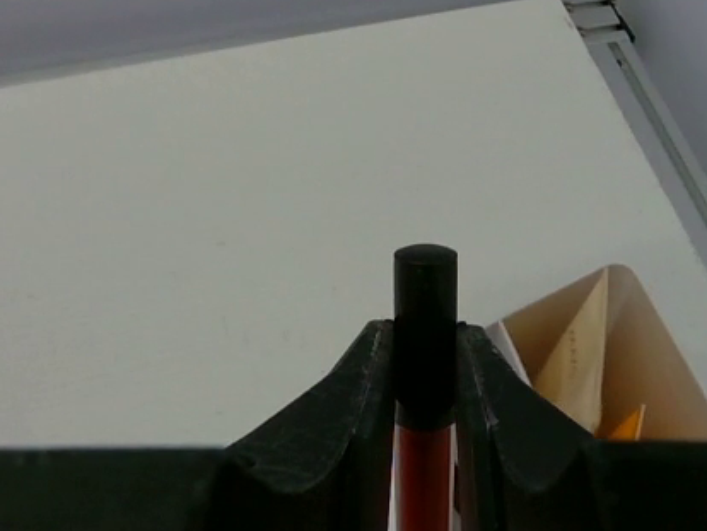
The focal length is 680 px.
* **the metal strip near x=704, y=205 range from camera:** 41.4 centimeters
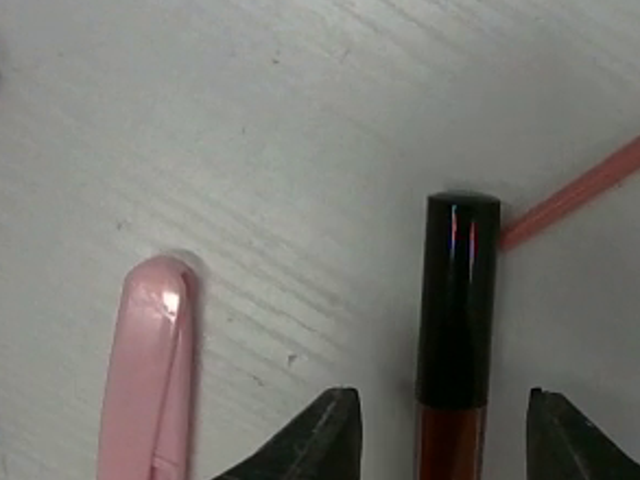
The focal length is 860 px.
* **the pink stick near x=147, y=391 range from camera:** 17.0 centimeters
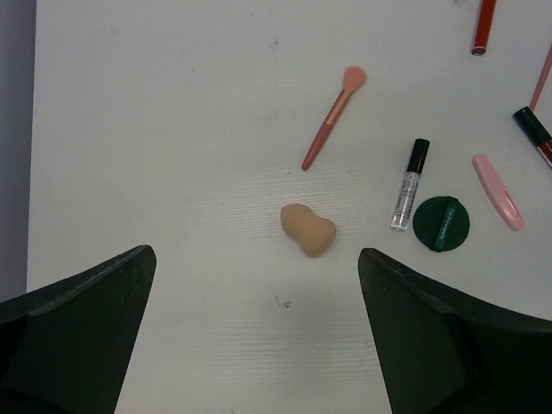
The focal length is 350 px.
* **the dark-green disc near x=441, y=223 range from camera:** 32.4 centimeters
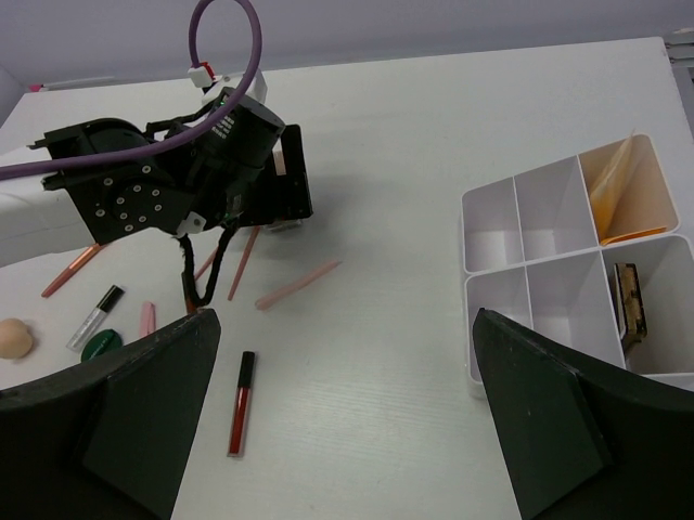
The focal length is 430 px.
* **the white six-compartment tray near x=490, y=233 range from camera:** 46.3 centimeters
